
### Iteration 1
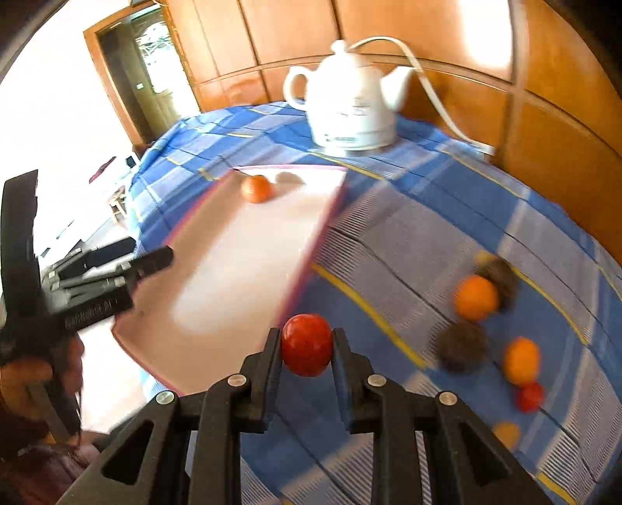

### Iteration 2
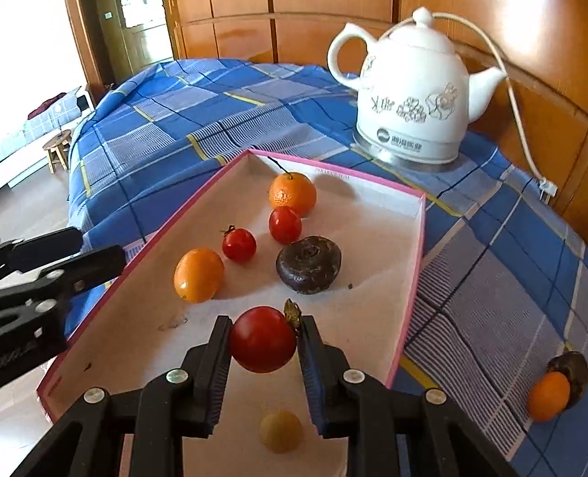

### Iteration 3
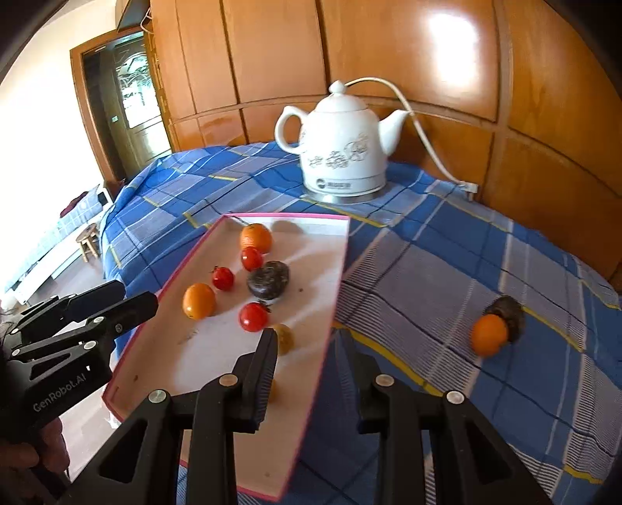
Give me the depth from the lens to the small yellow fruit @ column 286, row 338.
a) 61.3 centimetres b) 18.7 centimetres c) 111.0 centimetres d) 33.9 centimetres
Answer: b
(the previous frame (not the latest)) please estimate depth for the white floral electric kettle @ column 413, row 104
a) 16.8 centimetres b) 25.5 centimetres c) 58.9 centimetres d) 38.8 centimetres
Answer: b
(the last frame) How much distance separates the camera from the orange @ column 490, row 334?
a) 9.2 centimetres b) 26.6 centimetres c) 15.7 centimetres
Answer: c
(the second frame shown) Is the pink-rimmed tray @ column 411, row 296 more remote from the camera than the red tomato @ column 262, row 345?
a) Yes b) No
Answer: a
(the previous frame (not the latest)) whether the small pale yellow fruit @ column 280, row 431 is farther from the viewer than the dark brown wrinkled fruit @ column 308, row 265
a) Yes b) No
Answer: b
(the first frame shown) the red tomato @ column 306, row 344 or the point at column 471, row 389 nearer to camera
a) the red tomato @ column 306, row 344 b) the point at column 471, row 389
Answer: a
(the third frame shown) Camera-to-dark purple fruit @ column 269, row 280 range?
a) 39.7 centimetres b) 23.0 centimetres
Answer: b
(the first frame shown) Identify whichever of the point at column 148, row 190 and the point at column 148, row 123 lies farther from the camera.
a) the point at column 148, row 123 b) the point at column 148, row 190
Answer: a
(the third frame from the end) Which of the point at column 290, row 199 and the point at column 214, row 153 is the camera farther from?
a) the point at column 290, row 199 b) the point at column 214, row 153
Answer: b
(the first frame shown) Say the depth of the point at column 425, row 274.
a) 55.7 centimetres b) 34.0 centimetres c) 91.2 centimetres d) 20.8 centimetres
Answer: d
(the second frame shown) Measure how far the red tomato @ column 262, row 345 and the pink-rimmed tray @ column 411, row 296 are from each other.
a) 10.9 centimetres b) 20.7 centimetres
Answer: a
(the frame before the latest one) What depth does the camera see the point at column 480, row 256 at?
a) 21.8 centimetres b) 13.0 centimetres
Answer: a
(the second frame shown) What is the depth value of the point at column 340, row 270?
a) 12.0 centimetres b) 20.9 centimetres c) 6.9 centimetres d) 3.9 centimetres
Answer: b
